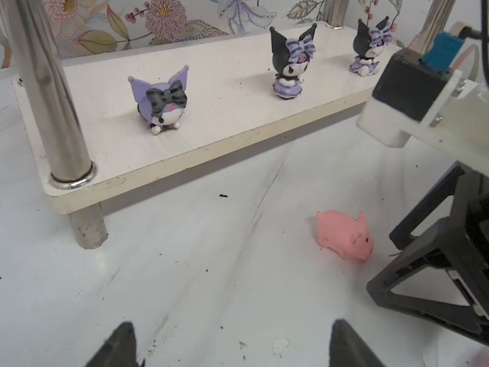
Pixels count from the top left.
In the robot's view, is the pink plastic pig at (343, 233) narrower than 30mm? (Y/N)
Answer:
N
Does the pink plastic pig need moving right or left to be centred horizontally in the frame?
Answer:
Left
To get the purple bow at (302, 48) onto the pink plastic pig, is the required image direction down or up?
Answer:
Down
